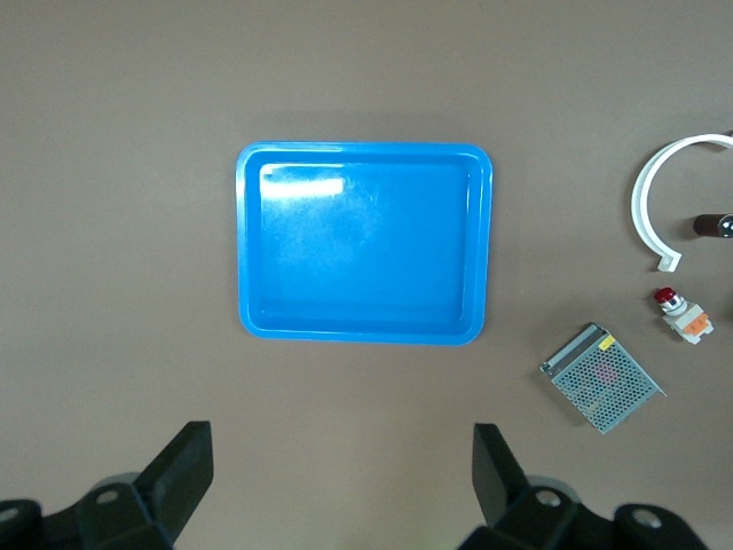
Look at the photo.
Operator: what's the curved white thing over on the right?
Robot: it's a white c-shaped piece, like part of a ring or hook.
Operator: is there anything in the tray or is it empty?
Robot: the tray is empty.
Operator: Distance from the blue tray @ <364, 331> to point <465, 361> (cm)? Number only.
Robot: 15.3
Operator: Report the depth value at the blue tray @ <364, 331>. I need it in cm. Number only.
Robot: 61.2
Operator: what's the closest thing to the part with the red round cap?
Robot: the metal box with holes
Operator: how far away is point <564, 421> from the camera in this shot
I need it in cm. Number only.
Robot: 64.2
Operator: Estimate the true distance between point <149, 244> and point <326, 24>. I need it in cm. Number only.
Robot: 38.7
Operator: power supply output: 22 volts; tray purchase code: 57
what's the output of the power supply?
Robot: the power supply's output is 22 volts.
